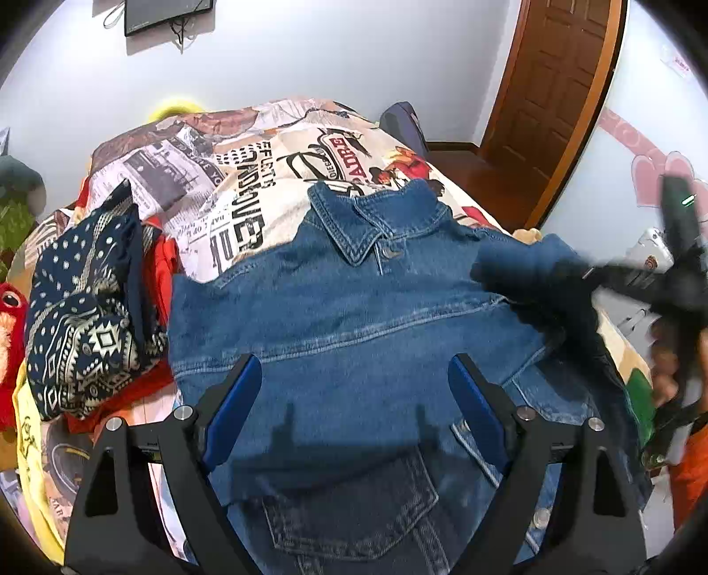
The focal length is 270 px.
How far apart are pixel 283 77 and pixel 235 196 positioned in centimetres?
104.8

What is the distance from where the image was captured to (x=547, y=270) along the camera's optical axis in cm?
21.2

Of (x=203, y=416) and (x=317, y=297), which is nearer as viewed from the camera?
(x=203, y=416)

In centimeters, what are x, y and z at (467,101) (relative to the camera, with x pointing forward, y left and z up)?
(153.6, -82.3, 134.8)

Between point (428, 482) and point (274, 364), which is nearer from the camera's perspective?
point (428, 482)

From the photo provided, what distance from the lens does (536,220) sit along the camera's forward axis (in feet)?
3.463

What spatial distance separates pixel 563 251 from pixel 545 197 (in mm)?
1076

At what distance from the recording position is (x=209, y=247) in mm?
321

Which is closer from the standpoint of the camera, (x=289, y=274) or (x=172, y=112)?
(x=289, y=274)

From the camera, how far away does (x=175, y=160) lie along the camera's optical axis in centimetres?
39.0

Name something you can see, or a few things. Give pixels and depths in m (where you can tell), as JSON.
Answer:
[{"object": "denim jacket", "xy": [354, 327], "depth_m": 0.242}, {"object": "bed", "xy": [247, 186]}]

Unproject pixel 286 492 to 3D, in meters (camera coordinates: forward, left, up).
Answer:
(0.139, 0.045, -0.138)

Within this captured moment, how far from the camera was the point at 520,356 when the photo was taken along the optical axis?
23.1cm

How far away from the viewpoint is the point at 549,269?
0.210m

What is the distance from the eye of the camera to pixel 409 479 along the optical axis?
149mm

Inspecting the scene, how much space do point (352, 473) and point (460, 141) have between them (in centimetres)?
229.0

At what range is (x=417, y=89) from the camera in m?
1.342

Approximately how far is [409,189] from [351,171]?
0.163 metres
